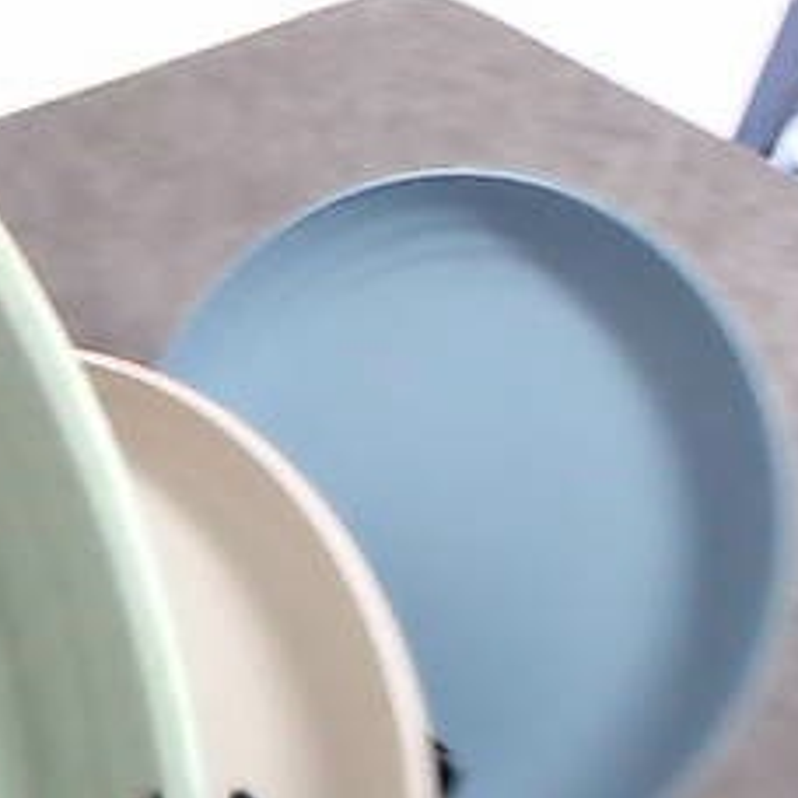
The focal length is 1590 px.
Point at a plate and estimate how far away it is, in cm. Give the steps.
Pixel: (505, 383)
Opposite edges: (365, 189), (688, 778)
Size in pixels = √((688 - 365)² + (778 - 189)²) = 672 px
Real size ≈ 18.4 cm
Distance = focal length · real size / size in pixels = 1590 · 18.4 / 672 = 43.5 cm
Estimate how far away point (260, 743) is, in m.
0.34
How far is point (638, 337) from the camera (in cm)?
42.7
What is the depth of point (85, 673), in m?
0.14
